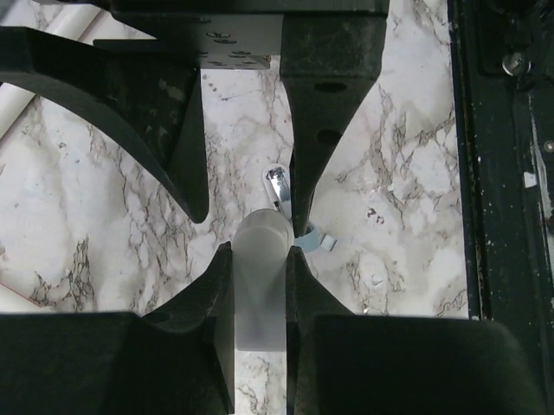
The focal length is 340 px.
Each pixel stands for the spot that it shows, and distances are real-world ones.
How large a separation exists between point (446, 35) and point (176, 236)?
14.70 inches

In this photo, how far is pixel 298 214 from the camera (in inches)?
6.36

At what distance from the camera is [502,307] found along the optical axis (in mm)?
327

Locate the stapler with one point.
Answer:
(260, 285)

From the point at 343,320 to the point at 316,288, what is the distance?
6.5 cm

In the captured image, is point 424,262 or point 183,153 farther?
point 424,262

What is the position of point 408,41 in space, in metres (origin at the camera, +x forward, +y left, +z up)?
(0.382, -0.146, 0.193)

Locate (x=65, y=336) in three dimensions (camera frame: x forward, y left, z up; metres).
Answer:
(0.032, 0.021, -0.012)

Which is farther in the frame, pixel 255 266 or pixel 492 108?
pixel 492 108

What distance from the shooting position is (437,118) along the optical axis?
364mm

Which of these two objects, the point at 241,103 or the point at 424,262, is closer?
the point at 424,262

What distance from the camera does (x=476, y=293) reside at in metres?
0.33

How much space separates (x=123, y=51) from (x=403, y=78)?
0.33 m

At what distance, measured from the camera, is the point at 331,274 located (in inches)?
13.02

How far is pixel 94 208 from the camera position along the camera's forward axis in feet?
1.12

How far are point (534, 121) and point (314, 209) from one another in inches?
10.11

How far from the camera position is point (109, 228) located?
33.8 cm

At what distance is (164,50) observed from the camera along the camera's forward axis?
0.13 meters
